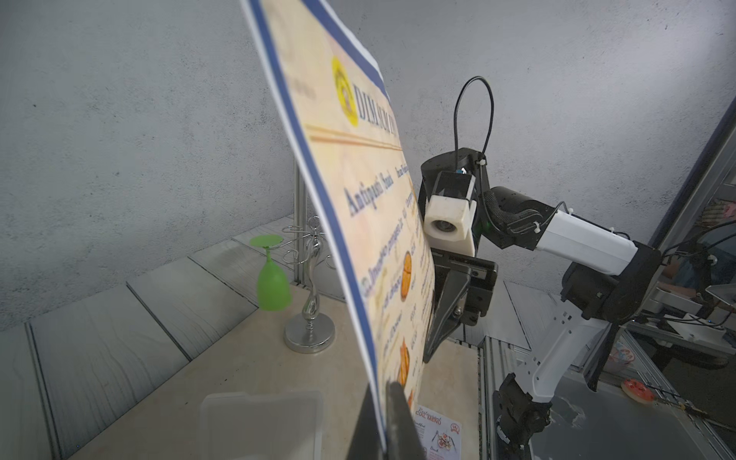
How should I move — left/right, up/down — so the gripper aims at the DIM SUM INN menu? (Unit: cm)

Translate 1.4 centimetres left and 9.4 centimetres up.

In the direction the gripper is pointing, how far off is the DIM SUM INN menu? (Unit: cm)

That'd be 1.9 centimetres.

